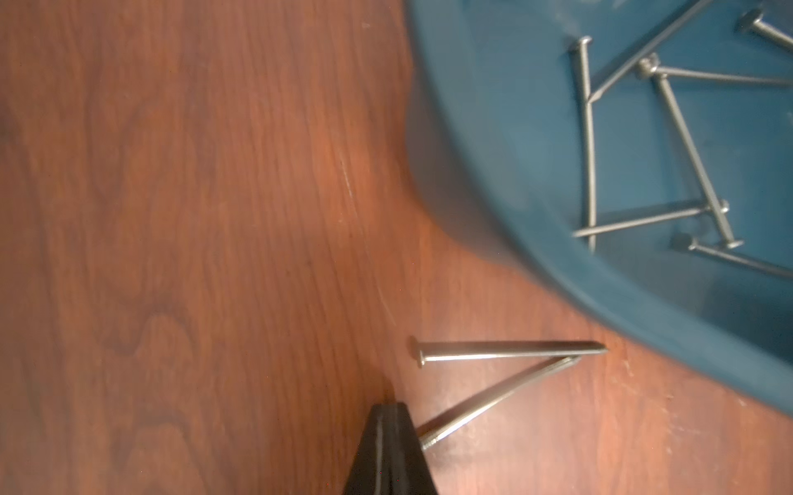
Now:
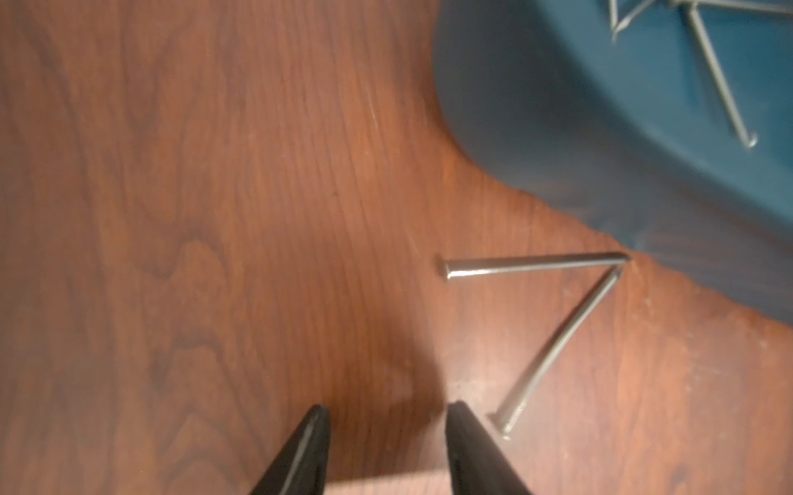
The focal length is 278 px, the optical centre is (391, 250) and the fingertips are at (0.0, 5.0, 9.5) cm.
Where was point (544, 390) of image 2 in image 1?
[523, 455]
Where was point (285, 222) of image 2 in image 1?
[256, 292]
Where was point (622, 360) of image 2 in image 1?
[602, 423]
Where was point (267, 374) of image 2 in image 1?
[236, 451]
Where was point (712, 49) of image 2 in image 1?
[684, 120]
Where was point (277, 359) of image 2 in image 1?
[246, 435]
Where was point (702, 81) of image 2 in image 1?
[674, 148]
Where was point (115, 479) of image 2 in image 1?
out of view
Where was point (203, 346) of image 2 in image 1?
[168, 424]
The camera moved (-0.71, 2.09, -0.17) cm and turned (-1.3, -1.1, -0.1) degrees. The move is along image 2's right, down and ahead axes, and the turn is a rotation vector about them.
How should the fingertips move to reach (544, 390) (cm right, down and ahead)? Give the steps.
Match in image 1: (523, 455)
Lens distortion: small
Without the rotation = (523, 455) rotated by (1.3, 1.1, 0.1) degrees = (527, 447)
Parallax in y = 447 - 390 = 57 px
Pixels from centre = 447 - 250 = 197 px
Depth = (focal length * move down - pixels from centre * move ahead) / parallax = (278 * 2.09 - 197 * (-0.17)) / 57 = (581.02 - (-33.49)) / 57 = 614.51 / 57 = 10.8 cm
Right of the camera ≈ 6.0 cm
Down from the camera ≈ 5.1 cm
Offset = (right, down, depth) - fingertips = (6.0, 5.1, 10.8) - (0.0, 5.0, 9.5) = (6.0, 0.1, 1.3) cm
Between the fingers? no
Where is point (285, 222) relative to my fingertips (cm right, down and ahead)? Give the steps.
Match in image 1: (256, 292)
Lens distortion: small
Without the rotation = (256, 292) rotated by (1.3, 1.1, 0.1) degrees = (263, 285)
Parallax in y = 285 - 222 = 63 px
Pixels from centre = 285 - 250 = 35 px
Depth = (focal length * move down - pixels from centre * move ahead) / parallax = (278 * 2.09 - 35 * (-0.17)) / 63 = (581.02 - (-5.95)) / 63 = 586.97 / 63 = 9.3 cm
Right of the camera = (x - centre x) * depth / focal length = (285 - 391) * 9.3 / 278 = -3.5 cm
Down from the camera = (y - centre y) * depth / focal length = (222 - 250) * 9.3 / 278 = -0.9 cm
Offset = (right, down, depth) - fingertips = (-3.5, -0.9, 9.3) - (0.0, 5.0, 9.5) = (-3.5, -5.9, -0.2) cm
Between the fingers? no
